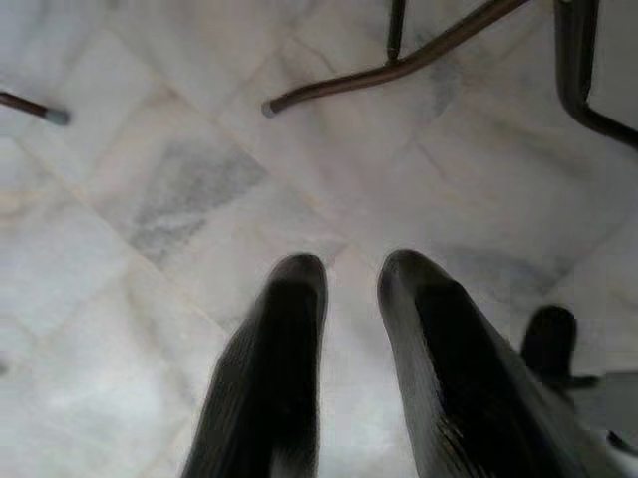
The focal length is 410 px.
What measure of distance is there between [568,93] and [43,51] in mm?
930

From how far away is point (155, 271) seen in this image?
68.7cm

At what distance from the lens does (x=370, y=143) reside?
67.1 centimetres

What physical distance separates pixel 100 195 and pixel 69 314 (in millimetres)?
212

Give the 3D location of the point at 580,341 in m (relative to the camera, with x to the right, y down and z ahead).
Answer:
(0.399, 0.158, 0.624)

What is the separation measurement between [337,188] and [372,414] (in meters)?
0.363

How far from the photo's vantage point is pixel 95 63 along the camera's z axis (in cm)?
78.7

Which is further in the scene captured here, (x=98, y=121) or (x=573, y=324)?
(x=98, y=121)

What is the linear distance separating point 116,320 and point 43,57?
0.554m

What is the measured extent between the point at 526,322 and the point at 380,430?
0.284 metres

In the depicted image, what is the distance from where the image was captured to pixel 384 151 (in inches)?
26.30

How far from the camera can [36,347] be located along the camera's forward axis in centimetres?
69.8

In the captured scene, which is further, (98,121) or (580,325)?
(98,121)

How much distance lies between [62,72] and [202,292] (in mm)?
534

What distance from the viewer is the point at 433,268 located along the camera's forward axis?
92 millimetres

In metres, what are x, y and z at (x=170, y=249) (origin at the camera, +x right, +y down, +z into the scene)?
(-0.257, 0.018, 0.687)

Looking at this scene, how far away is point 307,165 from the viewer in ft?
2.218

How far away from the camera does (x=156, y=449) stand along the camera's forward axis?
2.176 feet

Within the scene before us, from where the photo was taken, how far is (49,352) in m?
0.694

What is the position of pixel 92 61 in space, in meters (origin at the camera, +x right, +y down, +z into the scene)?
(-0.451, -0.349, 0.789)
